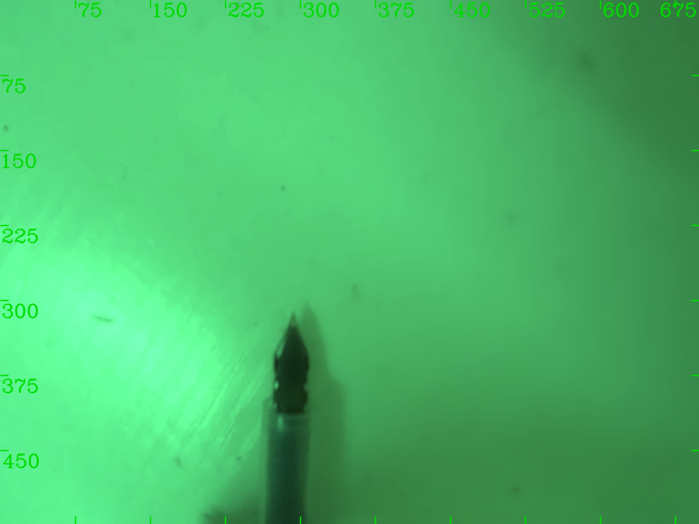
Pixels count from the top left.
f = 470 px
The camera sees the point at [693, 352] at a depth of 0.089 m.
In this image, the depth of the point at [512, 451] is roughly 0.090 m.
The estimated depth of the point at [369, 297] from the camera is 0.085 m.
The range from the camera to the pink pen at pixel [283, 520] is 0.083 m.
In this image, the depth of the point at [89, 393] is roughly 0.085 m.
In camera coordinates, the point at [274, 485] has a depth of 0.083 m.
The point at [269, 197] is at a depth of 0.082 m.
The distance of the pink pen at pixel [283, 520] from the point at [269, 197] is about 0.056 m.
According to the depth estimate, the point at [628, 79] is 0.083 m from the camera.
